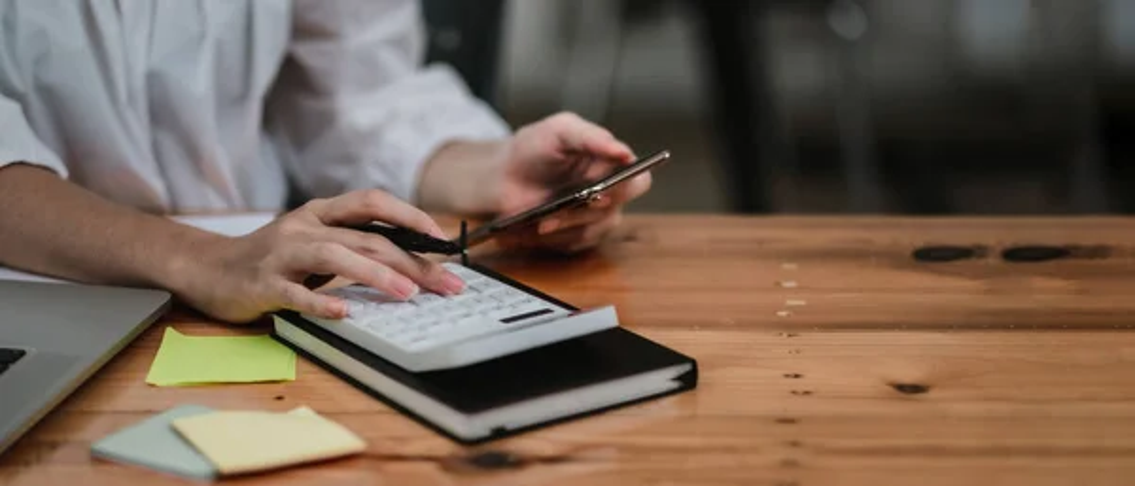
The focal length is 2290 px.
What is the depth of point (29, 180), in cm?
130.9
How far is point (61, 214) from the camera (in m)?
1.279
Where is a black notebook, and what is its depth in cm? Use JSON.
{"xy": [506, 379], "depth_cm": 104.2}
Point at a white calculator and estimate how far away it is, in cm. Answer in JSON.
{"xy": [458, 324], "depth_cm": 109.4}
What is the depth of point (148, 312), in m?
1.182
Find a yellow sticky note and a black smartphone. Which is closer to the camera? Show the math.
Yellow sticky note: pixel (265, 439), depth ≈ 100.4 cm
Black smartphone: pixel (566, 199), depth ≈ 126.7 cm
Compare the depths: 100.4 < 126.7
Answer: yellow sticky note
